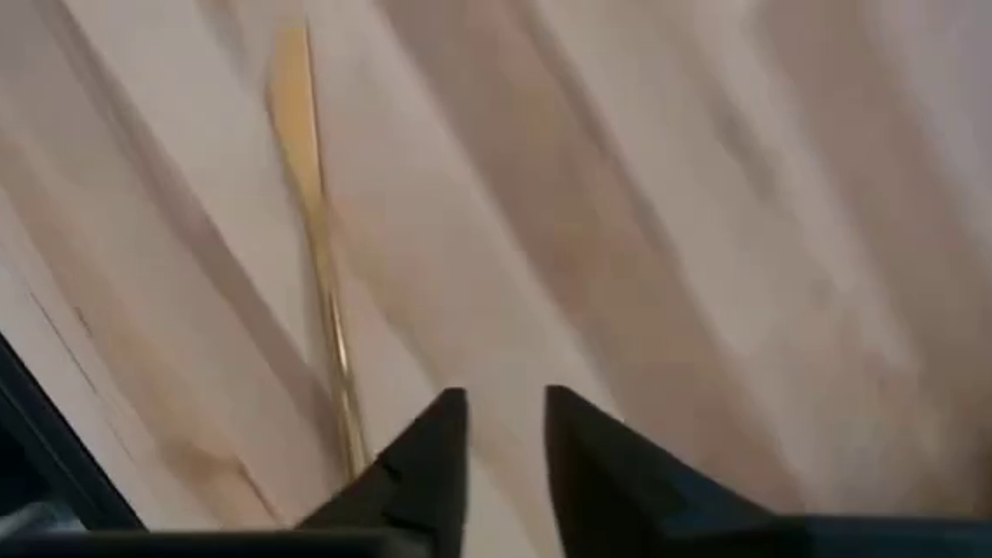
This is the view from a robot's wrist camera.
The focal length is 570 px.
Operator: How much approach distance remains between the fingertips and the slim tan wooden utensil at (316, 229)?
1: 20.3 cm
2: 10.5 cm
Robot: 2: 10.5 cm
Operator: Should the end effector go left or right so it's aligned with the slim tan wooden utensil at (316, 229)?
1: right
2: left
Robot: 2: left
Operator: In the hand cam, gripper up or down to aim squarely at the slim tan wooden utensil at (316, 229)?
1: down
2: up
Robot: 2: up
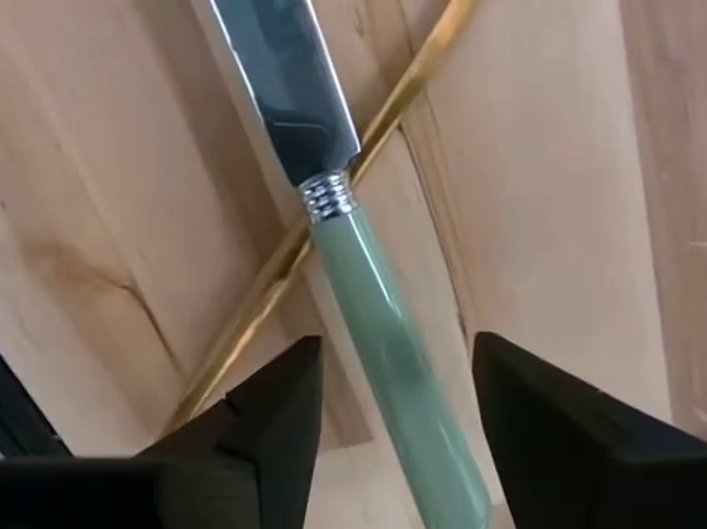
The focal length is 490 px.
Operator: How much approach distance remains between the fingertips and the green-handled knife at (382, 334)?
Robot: 0.6 cm
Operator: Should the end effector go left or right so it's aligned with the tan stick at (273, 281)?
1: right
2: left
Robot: 2: left
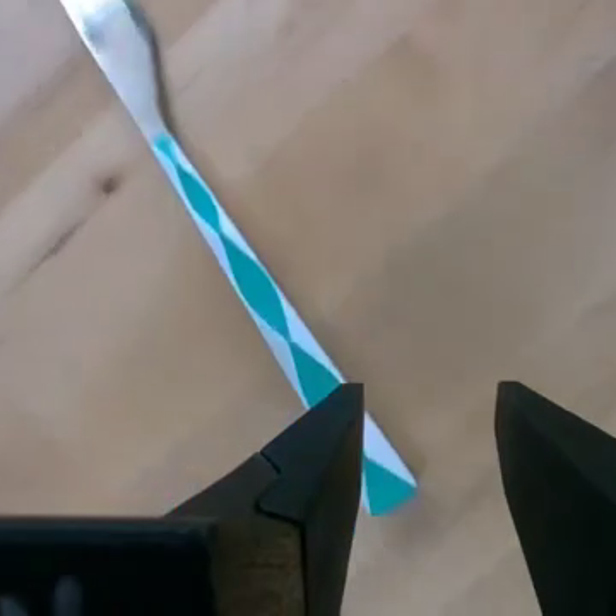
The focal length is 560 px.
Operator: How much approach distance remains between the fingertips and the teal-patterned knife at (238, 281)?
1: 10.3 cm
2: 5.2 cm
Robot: 2: 5.2 cm
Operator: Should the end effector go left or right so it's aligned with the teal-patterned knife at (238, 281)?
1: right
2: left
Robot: 2: left
